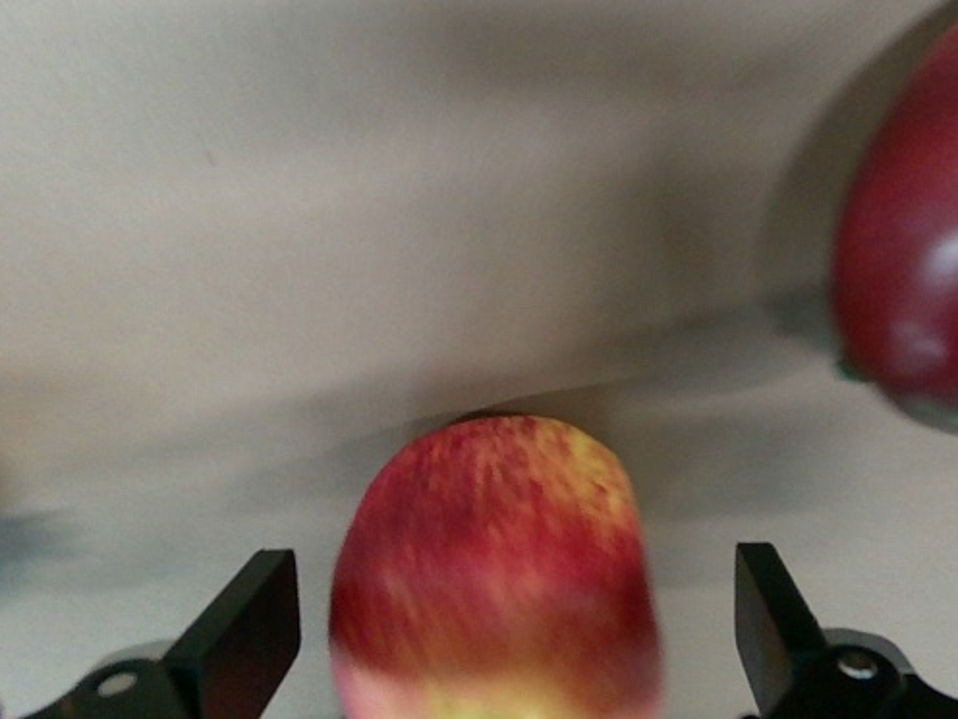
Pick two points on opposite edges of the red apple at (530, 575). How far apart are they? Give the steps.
Physical size: about 5.9 cm
Endpoints: (335, 575), (646, 575)
Size in pixels = 646 - 335 = 311 px
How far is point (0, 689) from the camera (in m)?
0.223
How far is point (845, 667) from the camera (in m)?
0.104
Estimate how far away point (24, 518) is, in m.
0.193
